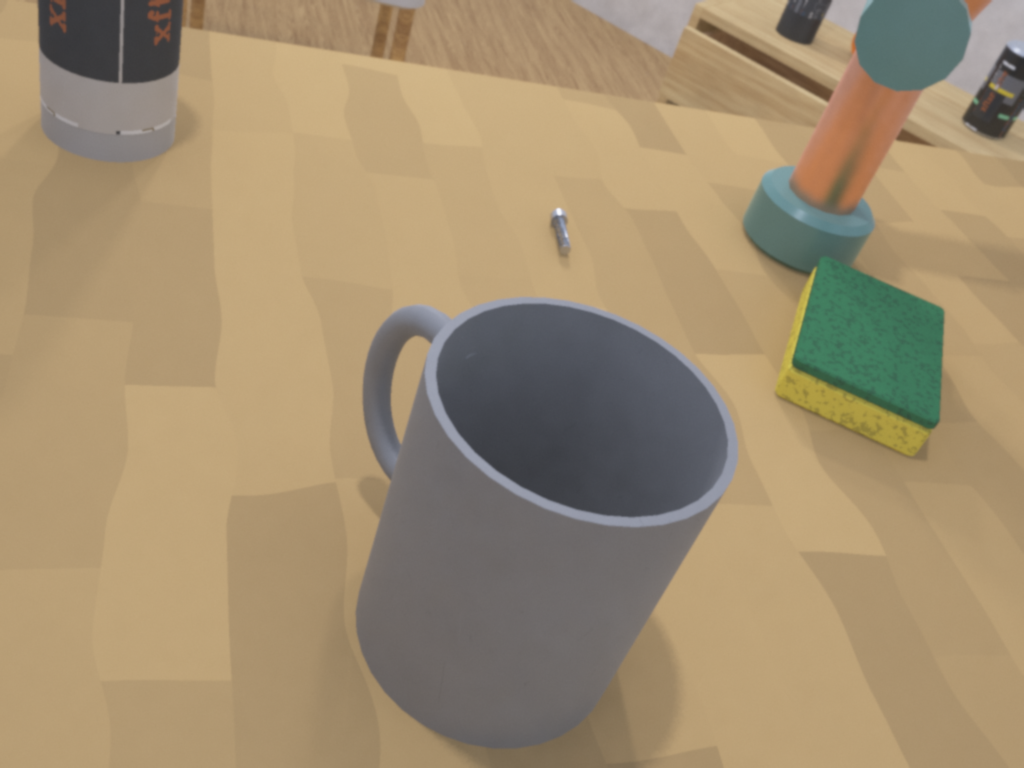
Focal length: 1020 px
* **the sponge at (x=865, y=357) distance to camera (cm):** 49.1
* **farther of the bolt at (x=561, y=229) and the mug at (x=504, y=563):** bolt
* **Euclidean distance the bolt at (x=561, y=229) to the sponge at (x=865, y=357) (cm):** 16.6
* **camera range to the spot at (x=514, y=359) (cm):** 31.9
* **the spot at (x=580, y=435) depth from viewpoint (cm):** 33.9
